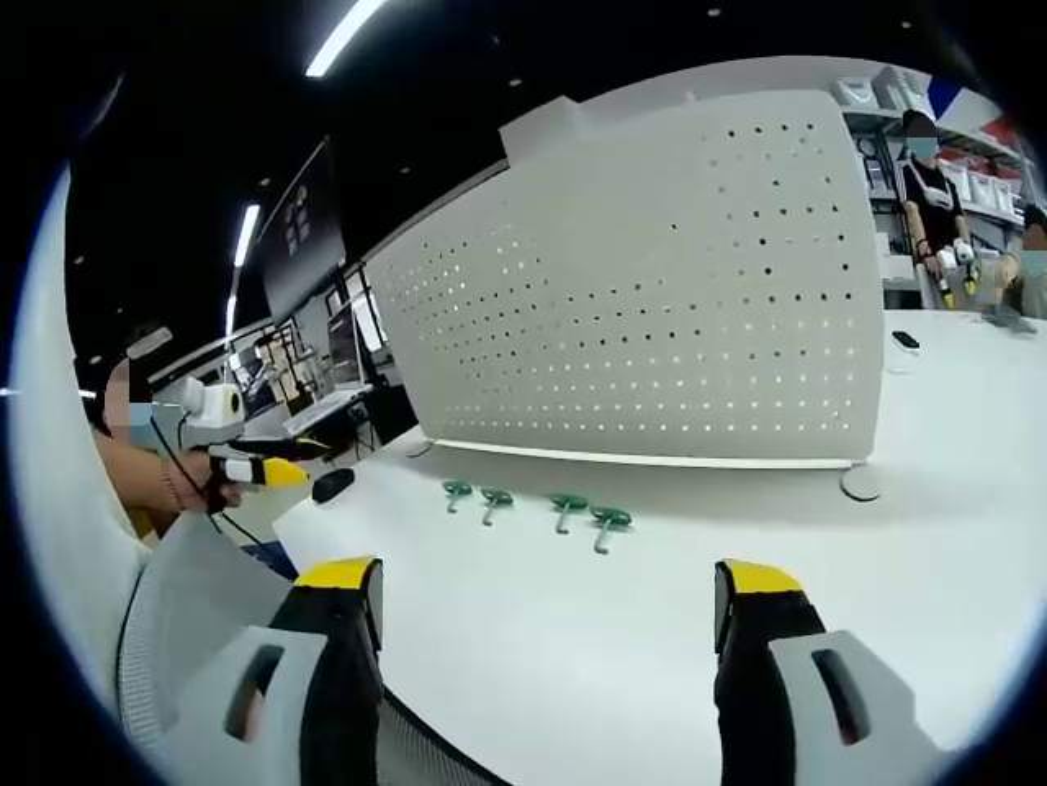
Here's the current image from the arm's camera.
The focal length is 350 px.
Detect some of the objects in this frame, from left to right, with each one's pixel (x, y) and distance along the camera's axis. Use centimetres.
1. black computer mouse: [329, 485]; 54.2 cm
2. black monitor: [344, 338]; 89.6 cm
3. green hook: [455, 490]; 44.9 cm
4. green hook: [496, 498]; 40.4 cm
5. green hook: [565, 503]; 36.2 cm
6. green hook: [611, 519]; 31.7 cm
7. white pegboard: [696, 279]; 28.2 cm

